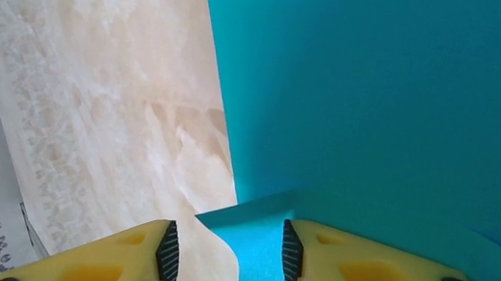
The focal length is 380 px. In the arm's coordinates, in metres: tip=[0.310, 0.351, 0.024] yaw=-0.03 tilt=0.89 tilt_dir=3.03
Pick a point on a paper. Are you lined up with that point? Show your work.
Paper: at (258, 265)
Going straight down, the gripper lands at: (241, 232)
Gap right in the image: about 0.001 m
Gap up in the image: about -0.013 m
Image right, in the arm's axes = (cos(yaw), sin(yaw)) = (cos(-0.03), sin(-0.03)) = (1.000, -0.030)
Image up, in the arm's axes = (-sin(yaw), cos(yaw)) = (0.030, 1.000)
Move = gap right * image right + gap up * image up = 0.001 * (1.000, -0.030) + (-0.013) * (0.030, 1.000) = (0.001, -0.013) m
Goal = tip + move = (0.310, 0.351) + (0.001, -0.013) = (0.311, 0.338) m
Length of the move = sqrt(0.001^2 + (-0.013)^2) = 0.013 m
Lined up (within 0.02 m)? 0.013 < 0.02, so yes
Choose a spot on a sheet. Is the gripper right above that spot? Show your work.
Sheet: at (374, 23)
Going straight down, the gripper lands at: (241, 232)
Gap right in the image: about 0.022 m
Gap up in the image: about 0.055 m
Image right, in the arm's axes = (cos(yaw), sin(yaw)) = (cos(-0.03), sin(-0.03)) = (1.000, -0.030)
Image up, in the arm's axes = (-sin(yaw), cos(yaw)) = (0.030, 1.000)
Move = gap right * image right + gap up * image up = 0.022 * (1.000, -0.030) + 0.055 * (0.030, 1.000) = (0.024, 0.054) m
Goal = tip + move = (0.310, 0.351) + (0.024, 0.054) = (0.334, 0.405) m
Length of the move = sqrt(0.024^2 + 0.054^2) = 0.059 m
Lined up (within 0.02 m)? 0.059 >= 0.02, so no
